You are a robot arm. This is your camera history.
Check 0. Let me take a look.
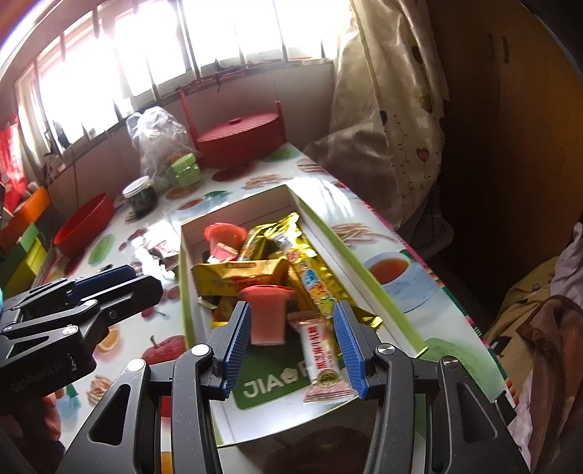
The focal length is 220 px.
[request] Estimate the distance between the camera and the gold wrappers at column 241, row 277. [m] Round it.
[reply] It's 0.17 meters away.
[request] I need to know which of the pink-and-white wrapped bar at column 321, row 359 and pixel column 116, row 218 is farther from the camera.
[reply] Pixel column 116, row 218, it's more distant.
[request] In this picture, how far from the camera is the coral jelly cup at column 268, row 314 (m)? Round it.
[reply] 0.16 meters.
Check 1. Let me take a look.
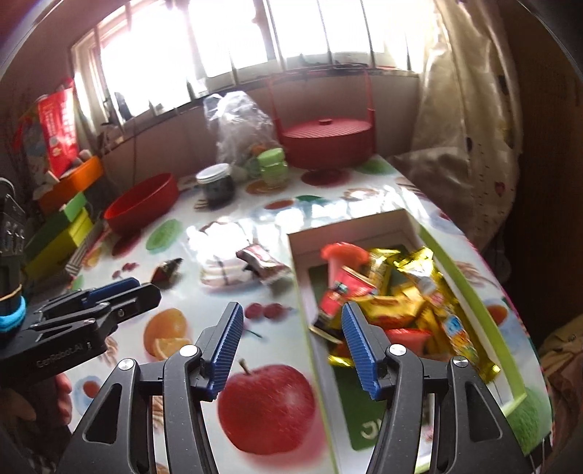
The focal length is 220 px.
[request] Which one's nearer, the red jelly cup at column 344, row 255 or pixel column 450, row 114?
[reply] I'd say the red jelly cup at column 344, row 255.
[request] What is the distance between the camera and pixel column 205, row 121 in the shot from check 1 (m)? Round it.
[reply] Roughly 0.55 meters.
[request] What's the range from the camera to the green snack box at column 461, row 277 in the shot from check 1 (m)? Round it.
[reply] The green snack box at column 461, row 277 in the shot from check 1 sits about 0.16 meters away.
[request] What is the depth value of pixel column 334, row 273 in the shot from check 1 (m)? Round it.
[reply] I'd say 0.20 meters.
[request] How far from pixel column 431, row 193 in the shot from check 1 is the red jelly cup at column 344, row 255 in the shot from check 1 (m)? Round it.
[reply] Close to 0.50 meters.
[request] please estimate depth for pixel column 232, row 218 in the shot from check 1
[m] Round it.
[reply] Maybe 0.37 meters.
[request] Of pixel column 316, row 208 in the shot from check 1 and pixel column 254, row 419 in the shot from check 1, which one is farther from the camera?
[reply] Pixel column 316, row 208 in the shot from check 1 is further.
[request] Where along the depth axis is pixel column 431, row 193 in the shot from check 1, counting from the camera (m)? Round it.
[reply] Around 0.53 meters.
